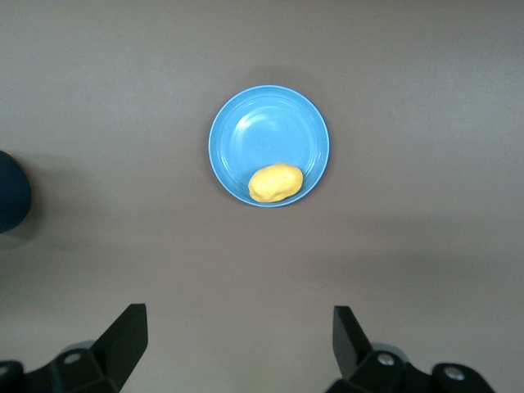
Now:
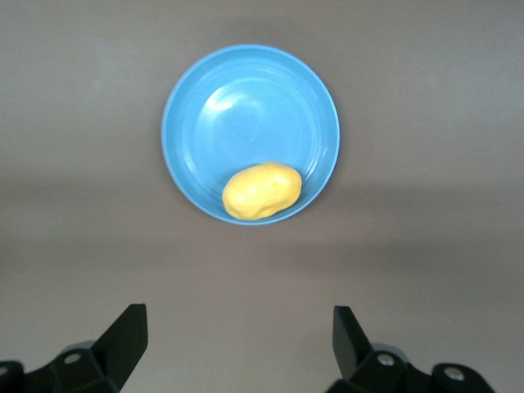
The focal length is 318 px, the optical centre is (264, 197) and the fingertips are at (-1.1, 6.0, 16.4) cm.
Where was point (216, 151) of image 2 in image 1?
[244, 155]
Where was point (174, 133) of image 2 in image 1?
[216, 141]
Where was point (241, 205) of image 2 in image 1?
[261, 191]
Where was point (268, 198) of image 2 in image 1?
[280, 186]
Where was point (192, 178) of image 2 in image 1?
[226, 173]
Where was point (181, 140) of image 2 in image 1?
[220, 146]
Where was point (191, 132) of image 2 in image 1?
[227, 141]
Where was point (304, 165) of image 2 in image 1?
[305, 166]
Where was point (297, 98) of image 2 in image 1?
[301, 120]
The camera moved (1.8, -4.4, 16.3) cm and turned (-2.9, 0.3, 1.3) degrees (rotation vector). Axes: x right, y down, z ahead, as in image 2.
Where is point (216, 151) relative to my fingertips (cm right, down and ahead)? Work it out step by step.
Match in image 1: (244, 155)
Lens distortion: small
Without the rotation = (244, 155) rotated by (2.9, -0.3, -1.3) degrees = (241, 139)
Parallax in x = 241 - 216 = 25 px
Pixels from centre = 241 - 264 = -23 px
Depth = (focal length × move right - pixels from centre × move ahead) / parallax = (318 × 1.8 - (-23) × 16.3) / 25 = (572.4 - (-374.9)) / 25 = 947.3 / 25 = 37.9 cm
Right of the camera = (x - centre x) × depth / focal length = (216 - 264) × 37.9 / 318 = -5.7 cm
Down from the camera = (y - centre y) × depth / focal length = (151 - 197) × 37.9 / 318 = -5.5 cm
From the fingertips = (right, down, depth) - fingertips = (-5.7, -5.5, 37.9) - (-1.1, 6.0, 16.4) = (-4.6, -11.5, 21.5) cm
Would the fingertips close on that exact spot? no
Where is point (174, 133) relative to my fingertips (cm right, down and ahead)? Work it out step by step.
Match in image 1: (216, 141)
Lens distortion: small
Without the rotation = (216, 141) rotated by (2.9, -0.3, -1.3) degrees = (212, 125)
Parallax in x = 212 - 174 = 38 px
Pixels from centre = 212 - 264 = -52 px
Depth = (focal length × move right - pixels from centre × move ahead) / parallax = (318 × 1.8 - (-52) × 16.3) / 38 = (572.4 - (-847.6)) / 38 = 1420 / 38 = 37.4 cm
Right of the camera ≈ -10.6 cm
Down from the camera ≈ -7.7 cm
From the fingertips = (right, down, depth) - fingertips = (-10.6, -7.7, 37.4) - (-1.1, 6.0, 16.4) = (-9.5, -13.7, 21.0) cm
Would the fingertips close on that exact spot? no
